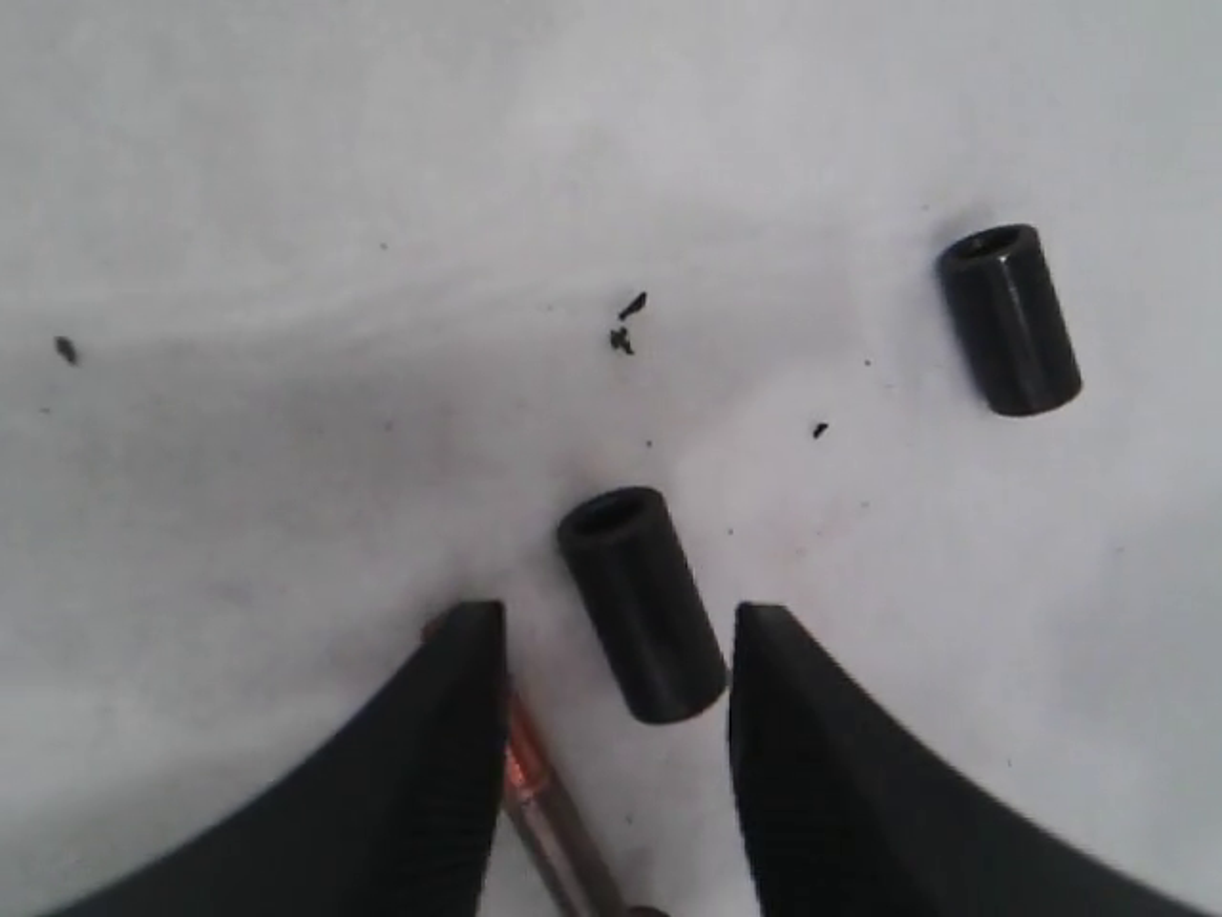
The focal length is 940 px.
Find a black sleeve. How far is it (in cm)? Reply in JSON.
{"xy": [644, 602], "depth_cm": 13.9}
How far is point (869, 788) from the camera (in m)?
0.076
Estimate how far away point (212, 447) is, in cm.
12.2
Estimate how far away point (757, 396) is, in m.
0.164
